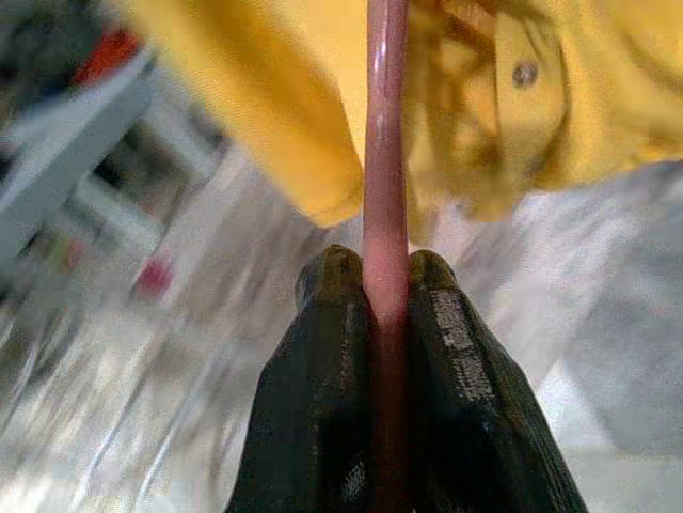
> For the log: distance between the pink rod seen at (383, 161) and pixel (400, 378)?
43 millimeters.
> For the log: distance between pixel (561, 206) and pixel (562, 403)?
439 millimeters.
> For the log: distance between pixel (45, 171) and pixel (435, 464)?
626 millimeters.
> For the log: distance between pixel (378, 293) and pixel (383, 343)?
9 millimeters.
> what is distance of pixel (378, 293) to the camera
76 millimeters.
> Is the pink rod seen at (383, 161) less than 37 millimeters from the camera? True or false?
False.
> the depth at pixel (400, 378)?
70 millimeters.
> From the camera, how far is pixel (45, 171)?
535 millimeters.
